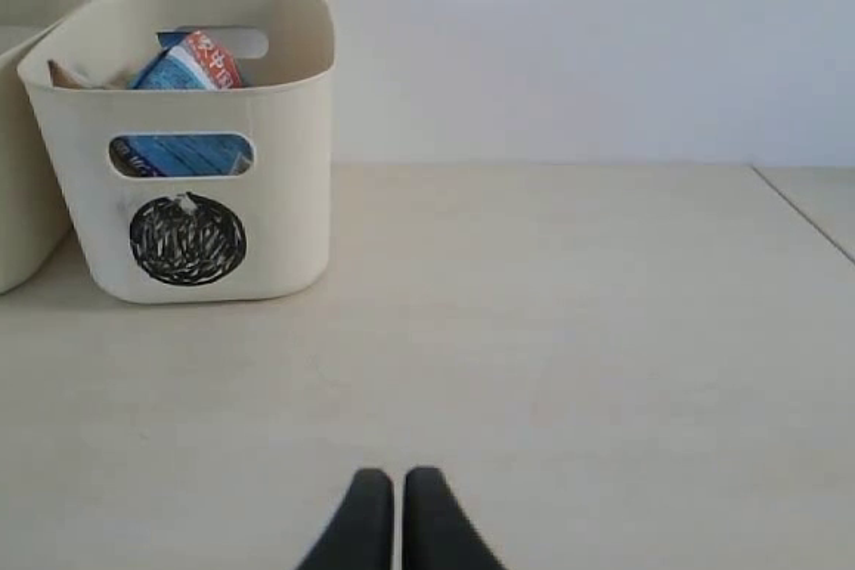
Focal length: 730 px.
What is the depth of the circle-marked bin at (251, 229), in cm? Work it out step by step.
True size ≈ 15.6 cm
Edge pixels: (50, 152), (330, 152)
Size in the image = 330 - 50 = 280 px
Depth = focal length × true size / size in the image = 730 × 15.6 / 280 = 40.7 cm
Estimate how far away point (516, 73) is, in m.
0.614
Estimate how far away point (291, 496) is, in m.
0.343
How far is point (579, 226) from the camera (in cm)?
57.3
